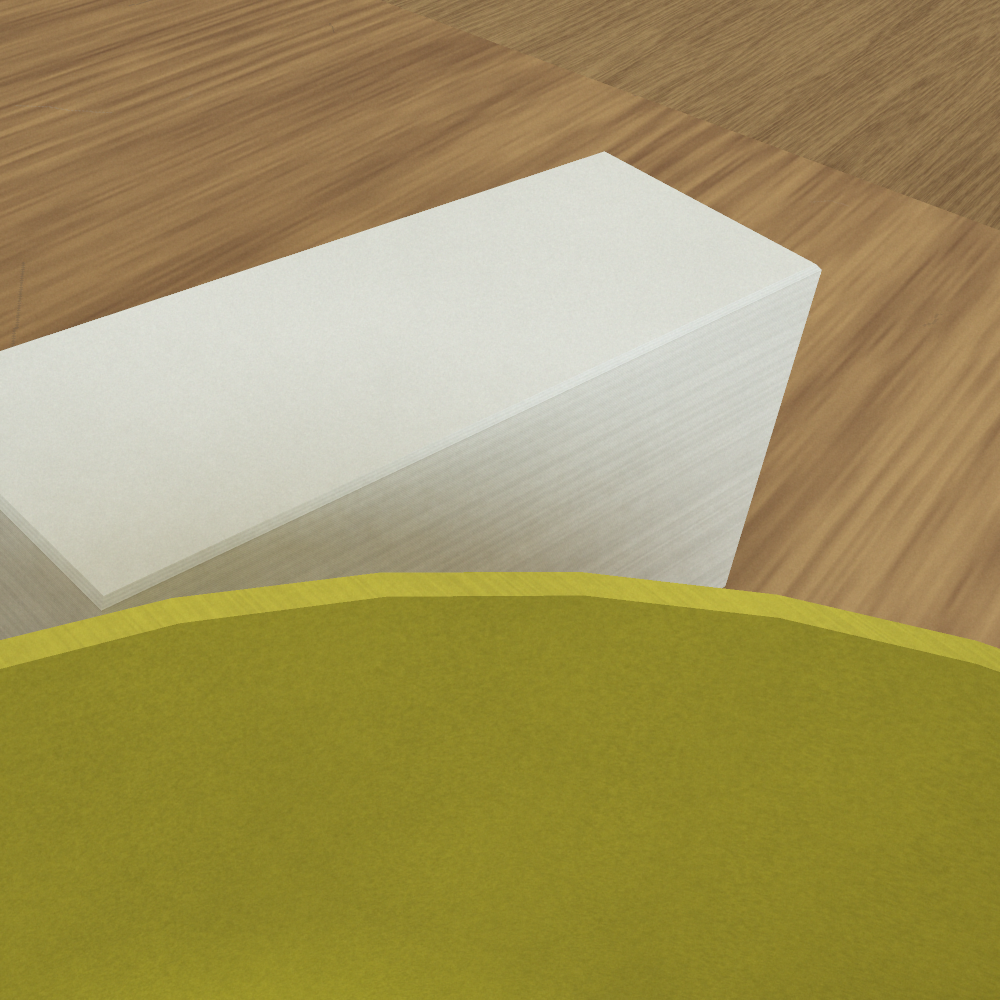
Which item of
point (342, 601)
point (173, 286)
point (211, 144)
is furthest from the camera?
point (211, 144)

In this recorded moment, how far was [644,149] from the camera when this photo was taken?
1.543 ft

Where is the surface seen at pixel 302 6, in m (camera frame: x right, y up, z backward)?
(-0.074, 0.185, -0.532)

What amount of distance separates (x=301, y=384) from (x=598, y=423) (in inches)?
1.94

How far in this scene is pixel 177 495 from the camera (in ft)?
0.592

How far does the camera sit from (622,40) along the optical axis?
2624 millimetres

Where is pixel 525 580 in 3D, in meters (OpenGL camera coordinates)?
(0.002, -0.007, -0.121)

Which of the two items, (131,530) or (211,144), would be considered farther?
(211,144)

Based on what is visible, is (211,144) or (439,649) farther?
(211,144)

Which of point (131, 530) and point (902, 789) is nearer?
point (902, 789)

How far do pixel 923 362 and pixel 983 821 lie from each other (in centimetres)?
27.4

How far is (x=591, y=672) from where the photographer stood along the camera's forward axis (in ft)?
0.413

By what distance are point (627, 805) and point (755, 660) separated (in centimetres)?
2.2

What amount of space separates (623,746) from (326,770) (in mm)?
27

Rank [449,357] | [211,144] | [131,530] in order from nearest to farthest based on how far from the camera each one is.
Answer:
[131,530] < [449,357] < [211,144]

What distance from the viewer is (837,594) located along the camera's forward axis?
304 mm

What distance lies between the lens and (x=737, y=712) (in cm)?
12.9

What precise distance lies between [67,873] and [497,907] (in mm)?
45

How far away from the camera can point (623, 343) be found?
223 millimetres

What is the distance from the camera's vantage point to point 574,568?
0.805ft

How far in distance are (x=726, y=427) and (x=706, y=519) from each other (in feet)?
0.076

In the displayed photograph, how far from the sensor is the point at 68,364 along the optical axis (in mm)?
200

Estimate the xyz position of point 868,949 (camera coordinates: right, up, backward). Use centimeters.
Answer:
(3.7, -4.5, -14.3)
